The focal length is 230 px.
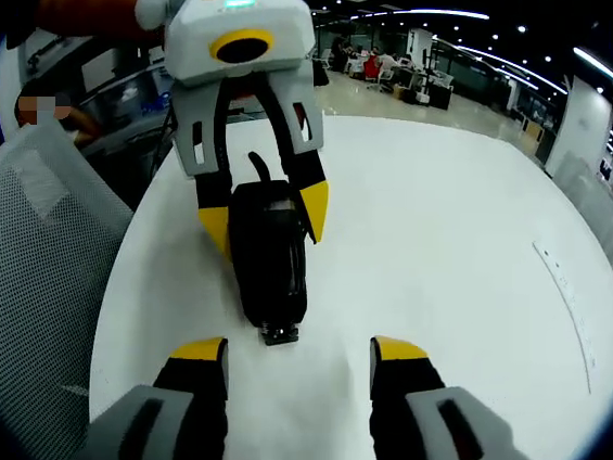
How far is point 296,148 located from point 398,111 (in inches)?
145.85

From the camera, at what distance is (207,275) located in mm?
190

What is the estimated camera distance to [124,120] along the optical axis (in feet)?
2.60

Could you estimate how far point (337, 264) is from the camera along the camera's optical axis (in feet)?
0.67

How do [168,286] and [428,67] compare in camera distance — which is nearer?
[168,286]

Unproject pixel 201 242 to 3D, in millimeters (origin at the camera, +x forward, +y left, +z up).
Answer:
(216, 107, -13)

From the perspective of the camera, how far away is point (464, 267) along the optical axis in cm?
20.2

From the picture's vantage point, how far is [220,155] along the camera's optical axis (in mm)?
135

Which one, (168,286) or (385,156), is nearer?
(168,286)

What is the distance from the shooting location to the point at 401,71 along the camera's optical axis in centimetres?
345.1

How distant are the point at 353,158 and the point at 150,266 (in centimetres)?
31.4

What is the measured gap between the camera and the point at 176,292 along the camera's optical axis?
17.4 centimetres

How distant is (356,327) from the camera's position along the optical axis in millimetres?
162

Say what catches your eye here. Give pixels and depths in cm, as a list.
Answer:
- tape measure (266,258): 13.0 cm

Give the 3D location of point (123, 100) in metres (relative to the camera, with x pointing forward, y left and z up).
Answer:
(0.686, 0.857, 0.619)

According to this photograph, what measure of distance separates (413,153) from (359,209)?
0.722ft

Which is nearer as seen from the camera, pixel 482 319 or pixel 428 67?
pixel 482 319

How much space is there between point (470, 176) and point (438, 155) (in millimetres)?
78
